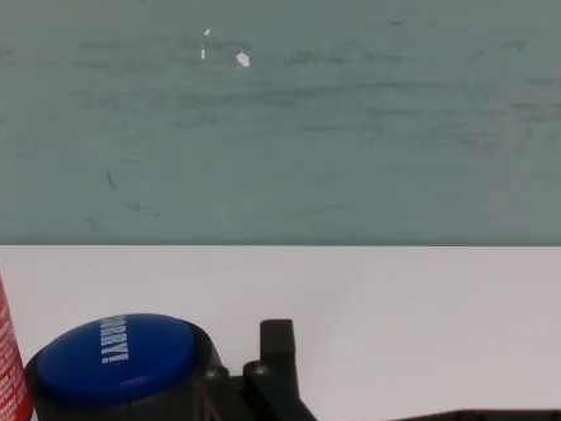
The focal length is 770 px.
300 mm — is pixel (207, 109) closer than that to the camera?
Answer:
No.
What's the camera depth reading for pixel (185, 376)? A rough figure will do.
Answer:
299 mm.
Checking: how far is pixel (515, 131) from my camera right now? A rough figure will do.
Answer:
461 mm.
how far away is pixel (457, 31) from the camera in this shot
A rough figure will do.
Answer:
451 mm.
How far into the scene is pixel (533, 41), counting from the camera? A rough figure will do.
Answer:
443 mm.
Range to pixel (437, 265)? A rough figure will do.
Answer:
464 mm.
please estimate depth for pixel (73, 410)
A rough figure will do.
Answer:
287 mm.
Distance of pixel (207, 109) relative to pixel (73, 410)? A rough figure will do.
Answer:
260 mm.
